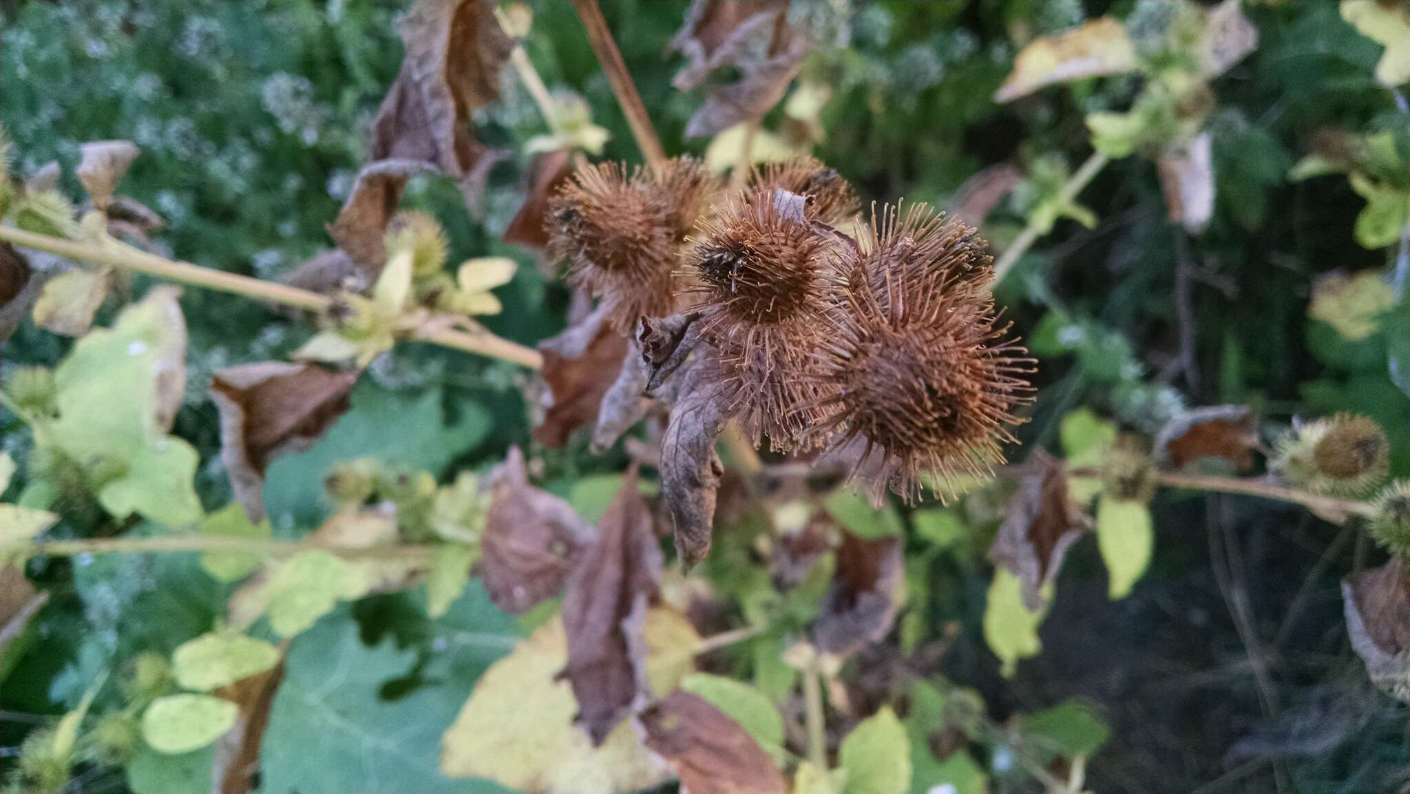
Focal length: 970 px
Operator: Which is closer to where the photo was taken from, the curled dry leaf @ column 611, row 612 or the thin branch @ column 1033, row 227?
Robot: The curled dry leaf.
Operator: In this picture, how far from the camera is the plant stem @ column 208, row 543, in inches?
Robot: 7 inches.
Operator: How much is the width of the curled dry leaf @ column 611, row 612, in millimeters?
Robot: 15 millimeters.
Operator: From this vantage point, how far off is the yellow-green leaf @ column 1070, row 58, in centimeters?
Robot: 19 centimeters.
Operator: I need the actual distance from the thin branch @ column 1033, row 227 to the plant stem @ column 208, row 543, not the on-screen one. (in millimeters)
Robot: 176 millimeters.
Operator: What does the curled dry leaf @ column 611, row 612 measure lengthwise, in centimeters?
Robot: 5 centimeters.
